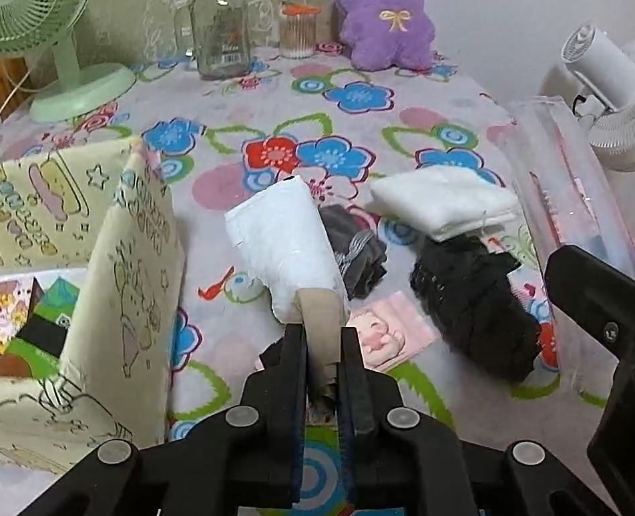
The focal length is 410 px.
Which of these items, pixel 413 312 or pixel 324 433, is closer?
pixel 324 433

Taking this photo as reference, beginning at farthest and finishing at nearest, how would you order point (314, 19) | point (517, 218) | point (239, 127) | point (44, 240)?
point (314, 19) → point (239, 127) → point (517, 218) → point (44, 240)

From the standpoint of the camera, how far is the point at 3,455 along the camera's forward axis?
142mm

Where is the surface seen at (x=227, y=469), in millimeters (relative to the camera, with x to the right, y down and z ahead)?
(-16, 39, 68)

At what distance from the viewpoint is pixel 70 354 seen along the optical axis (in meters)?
0.11

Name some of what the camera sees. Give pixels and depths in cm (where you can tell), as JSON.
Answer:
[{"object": "white paper roll", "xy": [285, 245], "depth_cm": 13.8}, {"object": "cotton-swab tub", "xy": [298, 29], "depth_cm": 52.5}, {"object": "pink card", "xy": [388, 329], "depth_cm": 22.9}, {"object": "yellow fabric storage box", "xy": [138, 245], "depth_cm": 17.7}, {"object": "glass jar", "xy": [218, 29]}, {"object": "folded white cloth", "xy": [445, 199], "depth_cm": 23.8}]

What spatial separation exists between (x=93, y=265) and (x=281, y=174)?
8.73 inches

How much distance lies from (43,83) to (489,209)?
73.8 centimetres

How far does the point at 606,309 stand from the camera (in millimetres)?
82

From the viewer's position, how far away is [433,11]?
0.60 meters

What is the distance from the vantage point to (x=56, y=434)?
0.12 m

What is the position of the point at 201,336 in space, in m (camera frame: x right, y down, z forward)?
(-0.068, 0.047, 0.234)

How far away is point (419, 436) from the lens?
7.5 cm

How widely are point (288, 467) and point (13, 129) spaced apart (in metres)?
0.62

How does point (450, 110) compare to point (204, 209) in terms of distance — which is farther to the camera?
point (450, 110)

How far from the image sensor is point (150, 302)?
0.608ft

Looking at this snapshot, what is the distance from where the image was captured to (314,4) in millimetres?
574

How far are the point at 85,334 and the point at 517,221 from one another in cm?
30.0
